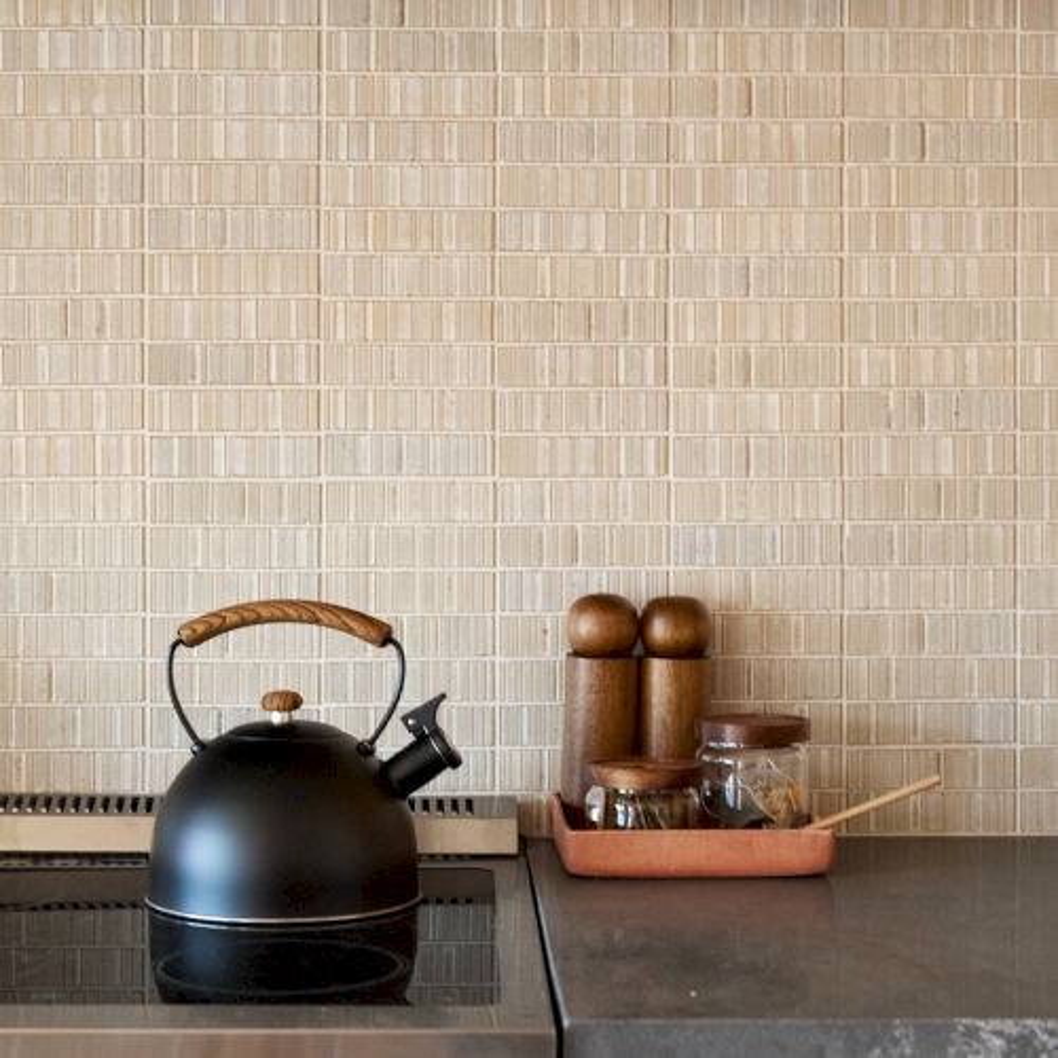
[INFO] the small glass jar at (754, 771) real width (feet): 0.3
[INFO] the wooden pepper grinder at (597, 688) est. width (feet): 0.2
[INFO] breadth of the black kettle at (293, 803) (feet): 0.8
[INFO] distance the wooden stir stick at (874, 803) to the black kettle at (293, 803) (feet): 1.6
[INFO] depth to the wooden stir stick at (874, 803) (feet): 6.7
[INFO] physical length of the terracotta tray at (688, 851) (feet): 0.8
